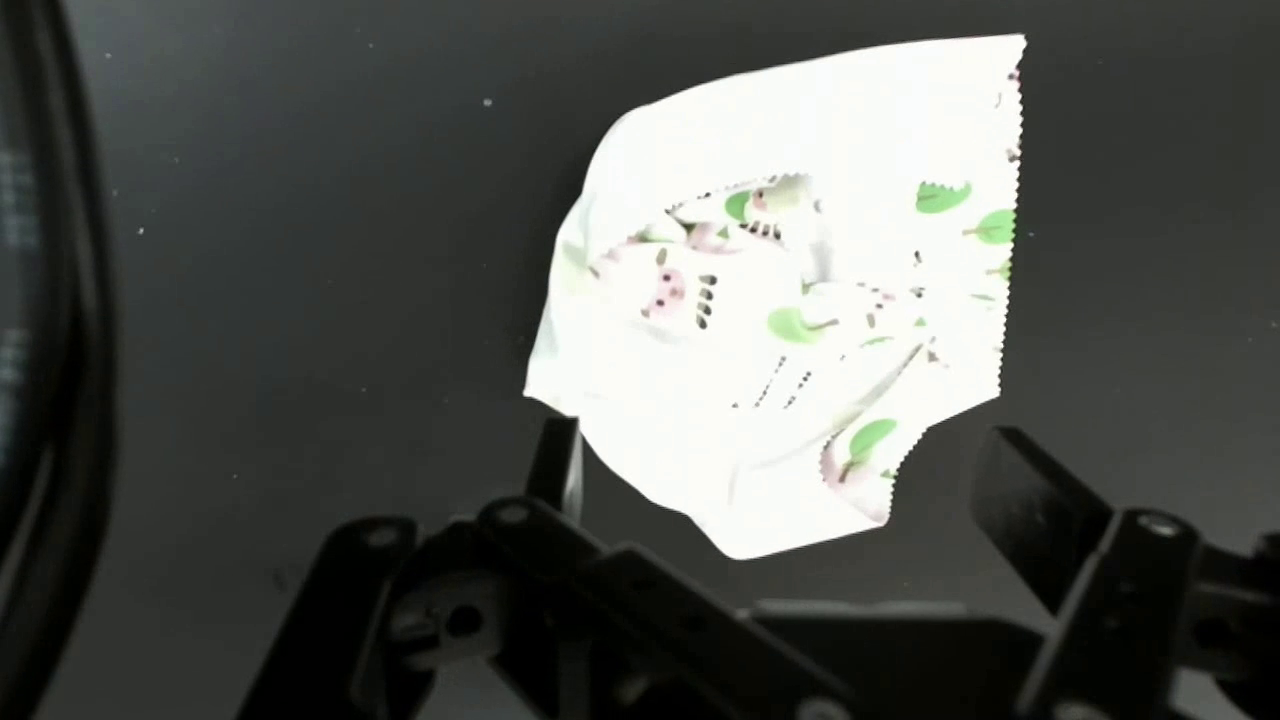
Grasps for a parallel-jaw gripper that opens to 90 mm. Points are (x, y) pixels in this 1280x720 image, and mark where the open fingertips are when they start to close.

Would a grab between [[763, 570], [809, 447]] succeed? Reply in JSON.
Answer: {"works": true}

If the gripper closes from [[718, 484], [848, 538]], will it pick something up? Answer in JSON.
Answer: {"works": false, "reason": "slips"}

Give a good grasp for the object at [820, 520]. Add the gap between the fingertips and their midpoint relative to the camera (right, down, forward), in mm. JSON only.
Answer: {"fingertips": [[756, 567], [786, 454]], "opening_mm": 57, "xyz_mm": [52, 61, 299]}

